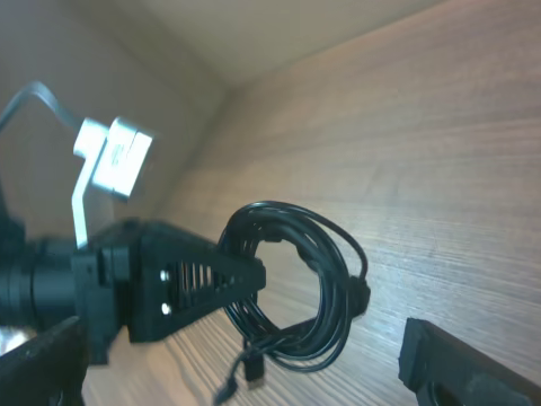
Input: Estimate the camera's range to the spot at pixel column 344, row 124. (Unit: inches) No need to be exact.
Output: ~21 inches.
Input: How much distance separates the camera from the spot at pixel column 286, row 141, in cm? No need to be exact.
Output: ~63 centimeters.
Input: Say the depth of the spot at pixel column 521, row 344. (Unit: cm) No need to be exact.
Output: ~26 centimeters.
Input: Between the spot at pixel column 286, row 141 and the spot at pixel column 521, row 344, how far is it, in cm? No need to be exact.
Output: ~45 centimeters.
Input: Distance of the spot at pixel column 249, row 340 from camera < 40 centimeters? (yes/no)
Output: Yes.
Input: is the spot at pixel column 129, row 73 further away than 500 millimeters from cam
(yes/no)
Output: Yes.
